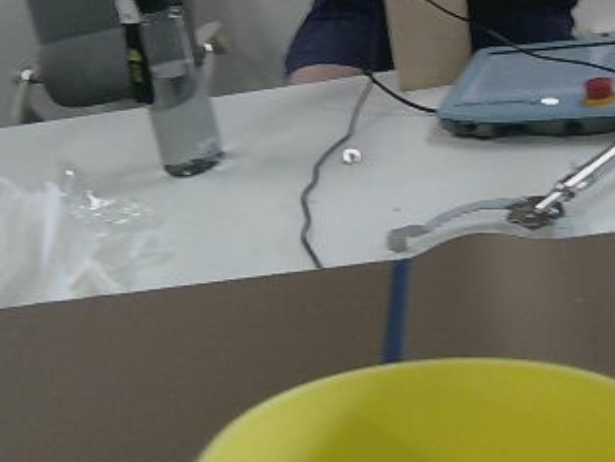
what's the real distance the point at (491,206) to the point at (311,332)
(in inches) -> 10.1 in
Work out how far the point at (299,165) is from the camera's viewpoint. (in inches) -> 34.0 in
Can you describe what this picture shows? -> A white table holds a clear bottle, some crumpled clear plastic, cables, a metal tool and a blue-grey device, with a person and a chair behind it and a rounded object in front.
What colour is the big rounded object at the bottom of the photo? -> Bright yellow
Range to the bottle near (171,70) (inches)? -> 33.5 in
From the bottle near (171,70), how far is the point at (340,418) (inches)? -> 28.8 in
